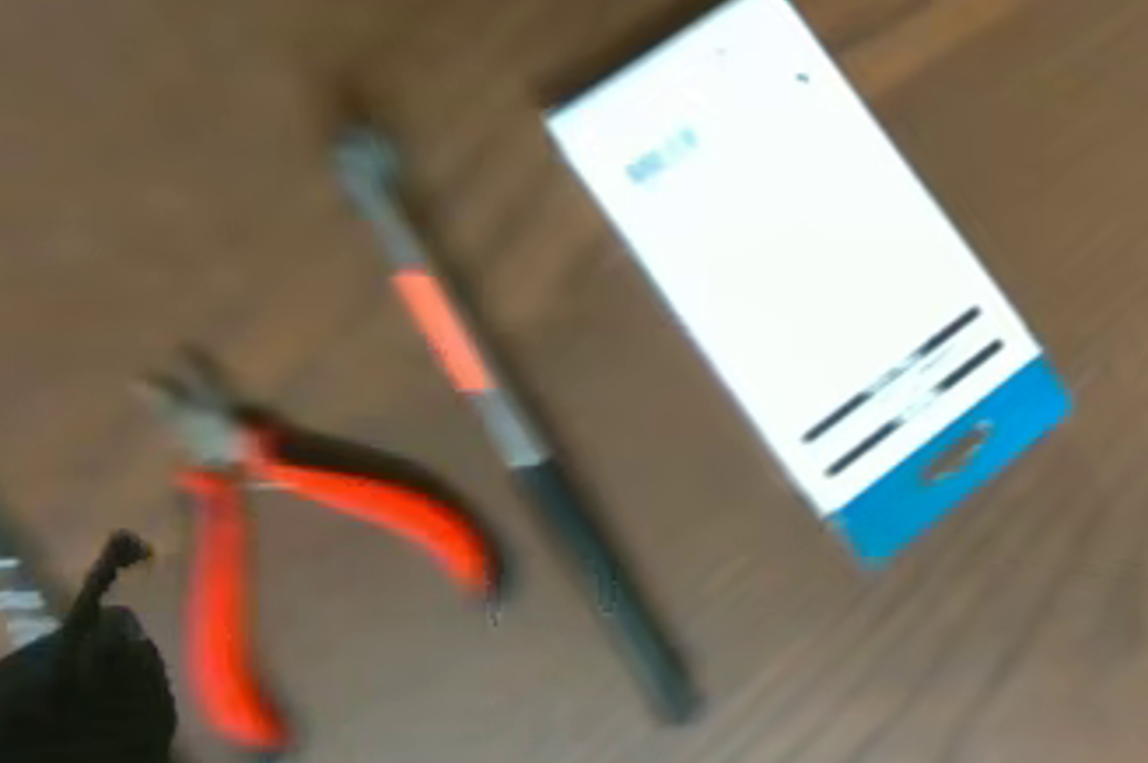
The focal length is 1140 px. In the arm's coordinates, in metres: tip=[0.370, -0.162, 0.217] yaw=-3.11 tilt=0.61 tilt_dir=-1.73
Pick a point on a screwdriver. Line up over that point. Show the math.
Screwdriver: at (369, 169)
Going straight down, the gripper lands at: (590, 546)
Gap right in the picture ≈ -0.065 m
Gap up in the picture ≈ 0.103 m
Picture right, in the arm's axes = (cos(yaw), sin(yaw)) = (cos(-3.11), sin(-3.11)) = (-1.000, -0.032)
Picture up, in the arm's axes = (-sin(yaw), cos(yaw)) = (0.032, -1.000)
Move = gap right × picture right + gap up × picture up = -0.065 × (-1.000, -0.032) + 0.103 × (0.032, -1.000) = (0.068, -0.101) m
New position = tip + move = (0.370, -0.162) + (0.068, -0.101) = (0.438, -0.263) m
Distance to move = √(0.068² + (-0.101)²) = 0.122 m
Lined up before the move (within 0.02 m)? 0.122 ≥ 0.02, so no
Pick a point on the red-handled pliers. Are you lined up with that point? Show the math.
Red-handled pliers: at (229, 435)
Going straight down, the gripper lands at: (590, 546)
Gap right in the picture ≈ -0.098 m
Gap up in the picture ≈ 0.029 m
Picture right, in the arm's axes = (cos(yaw), sin(yaw)) = (cos(-3.11), sin(-3.11)) = (-1.000, -0.032)
Picture up, in the arm's axes = (-sin(yaw), cos(yaw)) = (0.032, -1.000)
Move = gap right × picture right + gap up × picture up = -0.098 × (-1.000, -0.032) + 0.029 × (0.032, -1.000) = (0.099, -0.026) m
New position = tip + move = (0.370, -0.162) + (0.099, -0.026) = (0.469, -0.188) m
Distance to move = √(0.099² + (-0.026)²) = 0.102 m
Lined up (within 0.02 m)? 0.102 ≥ 0.02, so no
